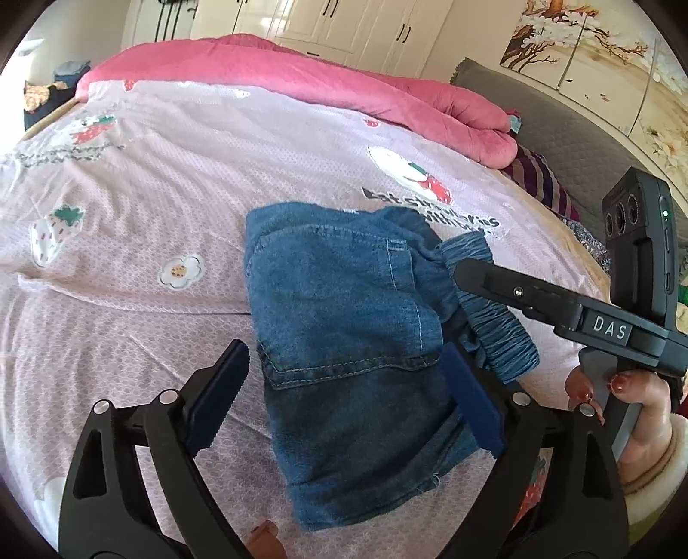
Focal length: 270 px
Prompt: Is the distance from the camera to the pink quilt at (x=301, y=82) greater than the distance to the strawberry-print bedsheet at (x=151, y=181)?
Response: yes

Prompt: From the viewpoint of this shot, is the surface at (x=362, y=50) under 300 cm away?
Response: yes

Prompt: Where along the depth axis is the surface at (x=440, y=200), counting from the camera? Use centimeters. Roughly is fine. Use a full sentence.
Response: The estimated depth of the surface at (x=440, y=200) from the camera is 39 cm.

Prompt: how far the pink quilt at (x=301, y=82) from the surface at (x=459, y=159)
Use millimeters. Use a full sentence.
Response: The estimated distance from the surface at (x=459, y=159) to the pink quilt at (x=301, y=82) is 436 mm.

